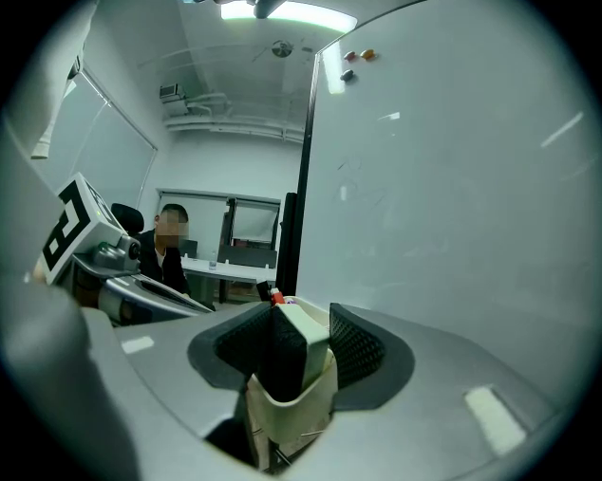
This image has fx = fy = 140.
(1) Compute the depth of the spot at pixel [418, 231] in camera coordinates.
A: 5.5 centimeters
B: 10.1 centimeters
Solution: B
(2) How far is the upright eraser at pixel [314, 350] from where the picture was taken?
A: 17.0 centimeters
B: 7.9 centimeters
C: 3.7 centimeters
Solution: B
(3) Are the camera and the spot at pixel [346, 106] separated by more than 30 centimeters?
A: Yes
B: No
Solution: B
(4) Tell me how far into the scene the spot at pixel [312, 161] sits, measured from the camera.
A: 9.9 centimeters
B: 21.8 centimeters
C: 14.7 centimeters
D: 32.5 centimeters
Solution: B
(5) need distance the upright eraser at pixel [314, 350] to the spot at pixel [244, 160]
A: 249.6 centimeters
B: 144.9 centimeters
Solution: A
(6) I'd like to know which is nearer the camera: the spot at pixel [186, 128] or the spot at pixel [413, 262].
A: the spot at pixel [413, 262]
B: the spot at pixel [186, 128]
Solution: A
(7) How far into the scene is the spot at pixel [244, 160], counting from the camera?
A: 75.3 centimeters
B: 122.5 centimeters
C: 324.4 centimeters
D: 199.4 centimeters
Solution: D
